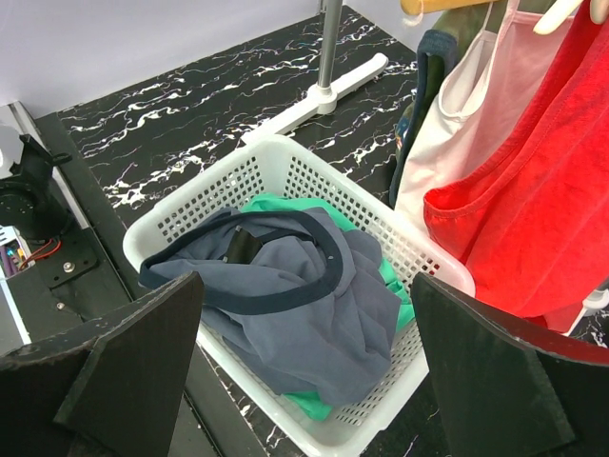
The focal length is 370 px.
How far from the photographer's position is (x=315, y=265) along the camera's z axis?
1.236ft

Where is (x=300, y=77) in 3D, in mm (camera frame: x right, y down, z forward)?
(-17, -318, 762)

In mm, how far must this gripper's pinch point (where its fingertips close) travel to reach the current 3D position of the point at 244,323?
209

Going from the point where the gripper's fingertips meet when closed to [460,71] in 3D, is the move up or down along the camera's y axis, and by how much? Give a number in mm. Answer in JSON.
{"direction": "up", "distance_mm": 162}

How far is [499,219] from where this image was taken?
35.9 cm

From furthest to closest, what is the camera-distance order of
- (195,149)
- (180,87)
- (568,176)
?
(180,87) → (195,149) → (568,176)

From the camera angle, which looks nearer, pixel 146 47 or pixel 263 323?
pixel 263 323

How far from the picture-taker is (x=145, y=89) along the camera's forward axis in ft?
2.359

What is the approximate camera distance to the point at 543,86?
277mm

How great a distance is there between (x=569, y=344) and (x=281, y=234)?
0.364 meters

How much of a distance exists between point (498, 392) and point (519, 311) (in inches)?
15.13

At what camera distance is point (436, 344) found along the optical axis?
0.121m

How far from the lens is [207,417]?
0.434 m

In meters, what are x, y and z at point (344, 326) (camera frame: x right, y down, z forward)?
(0.035, 0.089, 0.354)

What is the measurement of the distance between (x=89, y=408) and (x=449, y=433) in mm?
97

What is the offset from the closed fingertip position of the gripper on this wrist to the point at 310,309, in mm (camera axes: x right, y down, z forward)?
(4, 49, 180)

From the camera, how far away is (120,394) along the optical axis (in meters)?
0.085

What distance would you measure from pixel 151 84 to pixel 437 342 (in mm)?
775

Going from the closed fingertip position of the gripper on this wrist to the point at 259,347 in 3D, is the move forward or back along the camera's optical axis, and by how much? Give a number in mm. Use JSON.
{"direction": "forward", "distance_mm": 172}

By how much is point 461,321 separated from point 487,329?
0.047ft

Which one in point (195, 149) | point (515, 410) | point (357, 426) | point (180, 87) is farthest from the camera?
point (180, 87)

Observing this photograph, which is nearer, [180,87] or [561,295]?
[561,295]

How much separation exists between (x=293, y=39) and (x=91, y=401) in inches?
35.05

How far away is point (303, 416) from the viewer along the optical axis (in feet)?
1.237

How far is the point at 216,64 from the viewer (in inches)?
30.39

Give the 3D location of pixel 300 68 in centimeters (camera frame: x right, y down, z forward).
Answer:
(-1.7, -34.5, 77.9)

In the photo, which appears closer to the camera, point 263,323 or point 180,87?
point 263,323
